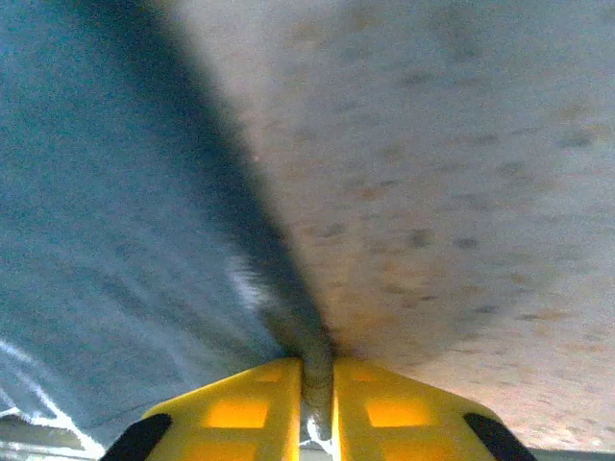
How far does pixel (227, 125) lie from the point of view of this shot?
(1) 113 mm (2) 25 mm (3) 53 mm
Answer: (3)
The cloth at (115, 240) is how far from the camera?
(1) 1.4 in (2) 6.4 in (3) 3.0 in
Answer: (3)
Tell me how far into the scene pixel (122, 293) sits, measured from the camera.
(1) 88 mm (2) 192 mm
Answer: (1)
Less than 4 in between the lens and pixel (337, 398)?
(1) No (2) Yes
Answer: (2)
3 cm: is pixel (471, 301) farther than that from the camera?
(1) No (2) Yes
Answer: (2)
